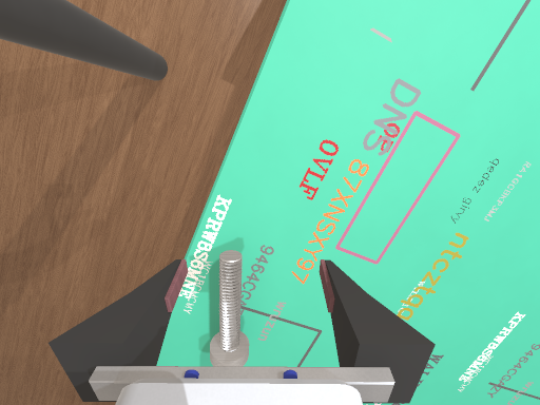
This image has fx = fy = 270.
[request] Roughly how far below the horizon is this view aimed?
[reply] 70 degrees
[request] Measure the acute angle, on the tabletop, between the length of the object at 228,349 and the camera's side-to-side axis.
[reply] 87 degrees
